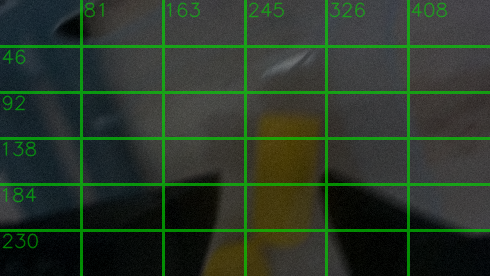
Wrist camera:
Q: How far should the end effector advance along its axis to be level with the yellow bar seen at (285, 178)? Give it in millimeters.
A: 6 millimeters.
